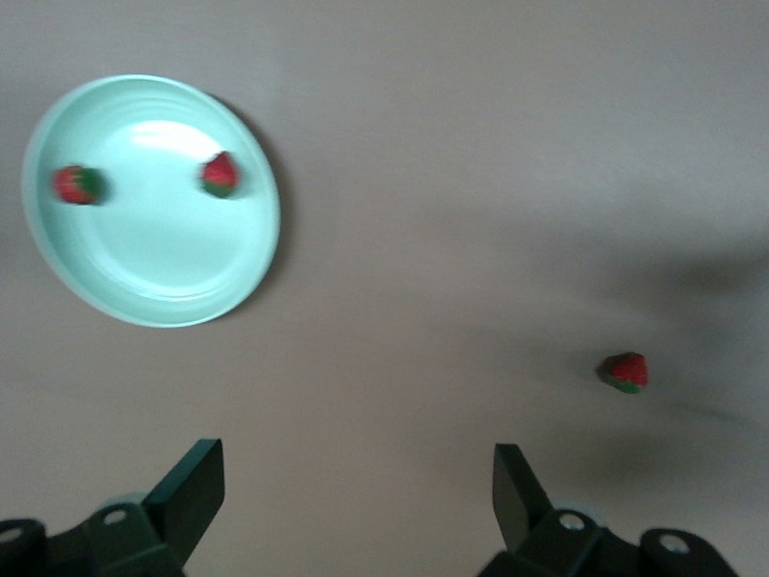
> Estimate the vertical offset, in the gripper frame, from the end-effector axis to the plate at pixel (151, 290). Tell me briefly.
You'd move 4.4 cm up.
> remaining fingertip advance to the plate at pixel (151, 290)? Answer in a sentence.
In the pointing direction, the distance still to close between the jaws and the plate at pixel (151, 290) is 24.6 cm.
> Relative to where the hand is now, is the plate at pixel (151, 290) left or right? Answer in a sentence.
To line up with the plate at pixel (151, 290), the gripper must shift left.
